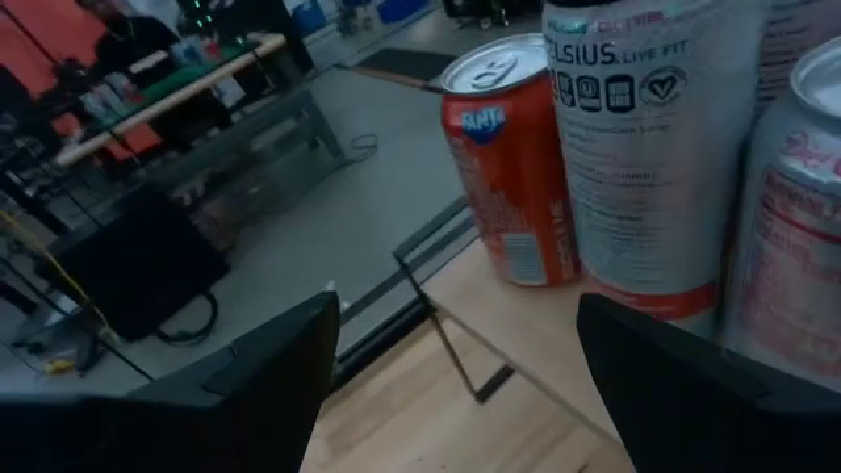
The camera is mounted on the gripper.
In a Cartesian frame with y pointing up over the image, would subtracting the y of the silver can at (783,304) from the y of the white can at (804,21) give a positive or negative number? -> Positive
If this image were spun half a turn, would the gripper appear left of the silver can at (783,304)? -> No
Which direction, left or right, in the camera's frame, would you tell someone to slide the gripper so it sits level with the silver can at (783,304) side to side? -> Right
A curtain is lowered over the photo from its top edge. Which of the white can at (804,21) or the silver can at (783,304) gets covered first? -> The white can
Which direction, left or right, would you tug the white can at (804,21) to get it farther from the middle of the image? -> Right
